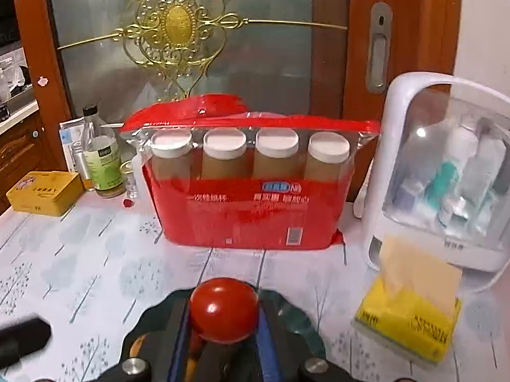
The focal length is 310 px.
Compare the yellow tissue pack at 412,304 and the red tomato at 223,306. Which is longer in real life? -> The yellow tissue pack
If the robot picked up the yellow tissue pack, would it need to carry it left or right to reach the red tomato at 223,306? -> Left
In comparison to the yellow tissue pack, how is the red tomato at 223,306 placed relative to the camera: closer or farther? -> Closer
